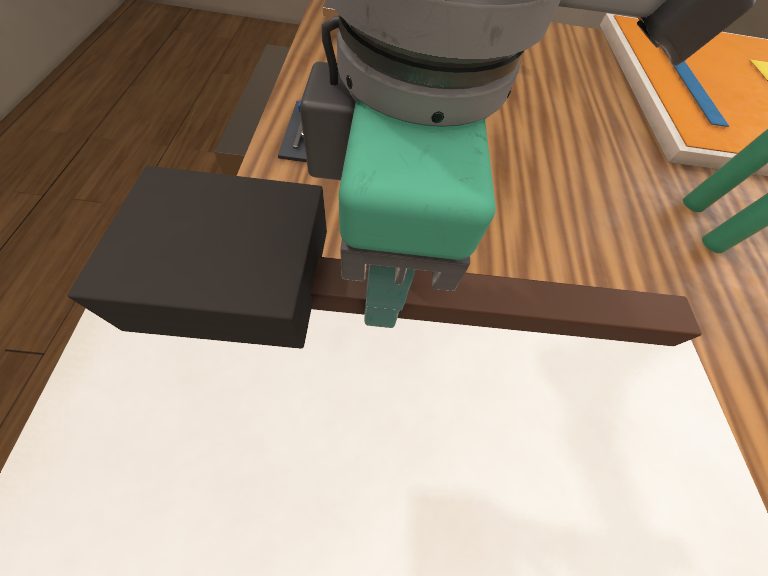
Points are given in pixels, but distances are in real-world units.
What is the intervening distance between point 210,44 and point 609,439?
3167 mm

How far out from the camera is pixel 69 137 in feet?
6.03

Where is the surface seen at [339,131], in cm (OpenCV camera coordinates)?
(-1.7, -6.1, 13.1)

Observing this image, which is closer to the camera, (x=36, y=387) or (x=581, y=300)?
(x=581, y=300)

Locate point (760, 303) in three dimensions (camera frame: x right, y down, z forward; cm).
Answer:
(89.4, 3.7, 79.9)

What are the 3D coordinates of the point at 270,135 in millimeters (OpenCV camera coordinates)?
(-309, -415, 916)

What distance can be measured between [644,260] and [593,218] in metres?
0.16

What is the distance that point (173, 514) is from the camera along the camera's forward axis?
0.49 metres

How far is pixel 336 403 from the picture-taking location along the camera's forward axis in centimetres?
58.6

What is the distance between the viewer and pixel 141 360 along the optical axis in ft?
1.93

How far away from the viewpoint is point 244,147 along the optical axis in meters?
1.29

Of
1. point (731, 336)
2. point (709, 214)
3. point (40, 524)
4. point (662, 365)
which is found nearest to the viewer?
point (40, 524)

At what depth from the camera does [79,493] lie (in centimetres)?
49.0

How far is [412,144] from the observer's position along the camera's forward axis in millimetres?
105

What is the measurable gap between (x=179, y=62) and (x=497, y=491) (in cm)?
297.1

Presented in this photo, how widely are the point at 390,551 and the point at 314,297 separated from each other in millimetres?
452

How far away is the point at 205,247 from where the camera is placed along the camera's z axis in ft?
0.71

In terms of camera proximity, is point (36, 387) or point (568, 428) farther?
point (36, 387)

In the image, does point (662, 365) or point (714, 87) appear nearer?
point (662, 365)

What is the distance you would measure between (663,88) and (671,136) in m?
0.26

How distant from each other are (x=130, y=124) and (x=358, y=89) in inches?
97.92

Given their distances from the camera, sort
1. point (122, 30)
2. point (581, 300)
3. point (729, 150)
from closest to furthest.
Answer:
point (581, 300), point (729, 150), point (122, 30)

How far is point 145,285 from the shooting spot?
20.0 cm
